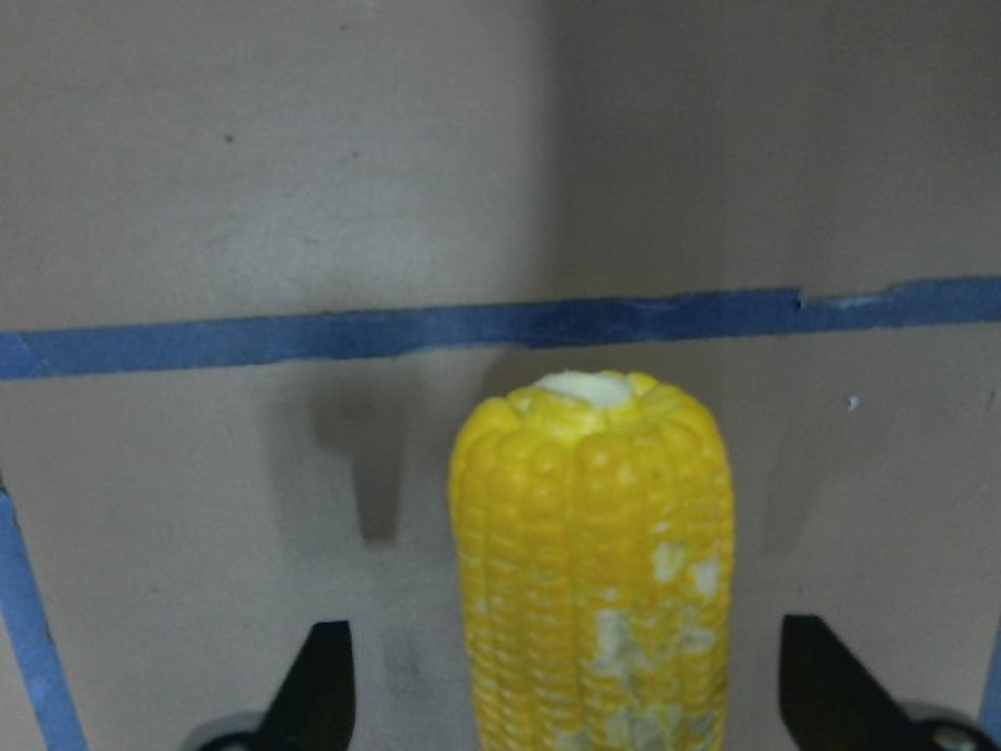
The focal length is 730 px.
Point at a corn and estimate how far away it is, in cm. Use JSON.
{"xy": [588, 485], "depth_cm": 11.3}
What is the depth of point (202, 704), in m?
0.177
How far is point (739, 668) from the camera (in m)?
0.180
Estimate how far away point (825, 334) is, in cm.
15.1
